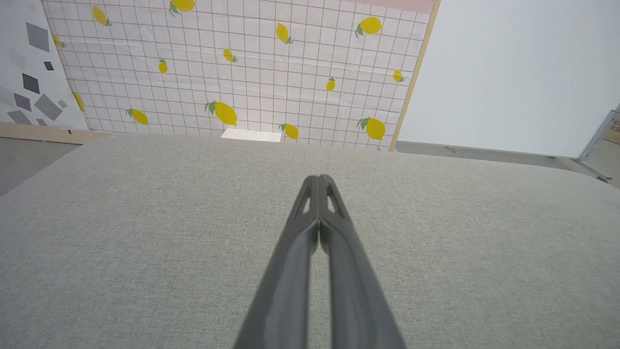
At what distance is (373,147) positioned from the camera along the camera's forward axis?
1.007 meters

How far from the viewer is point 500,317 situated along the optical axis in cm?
20.3

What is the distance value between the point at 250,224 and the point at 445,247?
0.720 ft

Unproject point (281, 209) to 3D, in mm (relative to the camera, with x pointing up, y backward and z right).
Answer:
(-51, -290, -34)

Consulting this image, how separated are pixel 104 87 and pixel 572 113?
2.081 metres

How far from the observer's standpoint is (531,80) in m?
1.032

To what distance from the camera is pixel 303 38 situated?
0.787 m

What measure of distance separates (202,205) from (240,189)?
5.2 cm

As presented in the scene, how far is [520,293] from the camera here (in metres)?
0.224

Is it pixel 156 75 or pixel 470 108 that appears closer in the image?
pixel 156 75

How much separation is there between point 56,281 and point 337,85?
2.786 ft

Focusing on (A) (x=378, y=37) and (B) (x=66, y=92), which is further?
(B) (x=66, y=92)

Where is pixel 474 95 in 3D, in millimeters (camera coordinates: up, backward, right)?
(328, -1071, 757)

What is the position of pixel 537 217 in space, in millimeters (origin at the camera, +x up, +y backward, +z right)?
(-72, -324, 322)

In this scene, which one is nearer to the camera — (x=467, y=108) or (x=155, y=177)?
(x=155, y=177)

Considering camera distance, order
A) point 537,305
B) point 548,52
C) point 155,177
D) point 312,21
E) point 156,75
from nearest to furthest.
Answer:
point 537,305
point 155,177
point 312,21
point 156,75
point 548,52

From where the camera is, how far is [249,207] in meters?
0.288

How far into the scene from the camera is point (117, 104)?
0.908 metres

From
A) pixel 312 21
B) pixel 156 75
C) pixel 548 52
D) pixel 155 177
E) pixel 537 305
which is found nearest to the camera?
pixel 537 305

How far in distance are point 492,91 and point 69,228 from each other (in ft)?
4.661

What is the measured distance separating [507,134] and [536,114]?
0.498 feet

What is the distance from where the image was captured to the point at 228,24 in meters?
0.763

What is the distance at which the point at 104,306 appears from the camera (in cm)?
17.9
